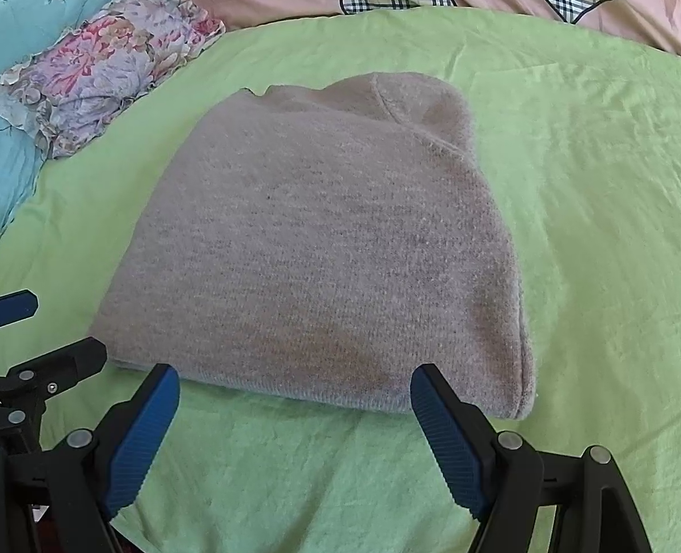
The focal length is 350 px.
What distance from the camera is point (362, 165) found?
7.19 inches

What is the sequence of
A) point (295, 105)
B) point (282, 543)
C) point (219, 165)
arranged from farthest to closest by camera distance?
point (295, 105) > point (219, 165) > point (282, 543)

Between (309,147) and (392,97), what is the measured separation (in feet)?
0.34

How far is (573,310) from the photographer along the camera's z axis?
170 mm

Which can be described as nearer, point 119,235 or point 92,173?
point 119,235

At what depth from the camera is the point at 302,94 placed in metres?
0.31

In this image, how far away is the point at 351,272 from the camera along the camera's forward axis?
161 mm

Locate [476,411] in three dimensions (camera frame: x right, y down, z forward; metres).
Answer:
(0.039, 0.038, 0.089)

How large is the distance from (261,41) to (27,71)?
1.363 feet

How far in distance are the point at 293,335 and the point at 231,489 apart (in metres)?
0.08

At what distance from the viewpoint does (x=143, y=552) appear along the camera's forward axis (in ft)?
0.40

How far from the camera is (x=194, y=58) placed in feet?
1.78

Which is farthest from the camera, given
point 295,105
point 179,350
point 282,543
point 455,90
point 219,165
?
point 295,105

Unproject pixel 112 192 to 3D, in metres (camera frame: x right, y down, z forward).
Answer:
(-0.250, -0.095, 0.323)

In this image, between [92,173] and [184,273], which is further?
[92,173]

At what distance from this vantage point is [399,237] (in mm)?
162

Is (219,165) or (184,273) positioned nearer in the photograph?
(184,273)

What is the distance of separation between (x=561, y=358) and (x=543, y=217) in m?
0.11

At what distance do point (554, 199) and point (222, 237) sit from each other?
0.24 meters

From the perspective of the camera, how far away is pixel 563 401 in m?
0.14

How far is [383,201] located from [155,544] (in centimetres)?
21.5

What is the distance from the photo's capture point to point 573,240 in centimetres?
20.2

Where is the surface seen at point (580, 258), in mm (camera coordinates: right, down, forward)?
(157, -11, 190)
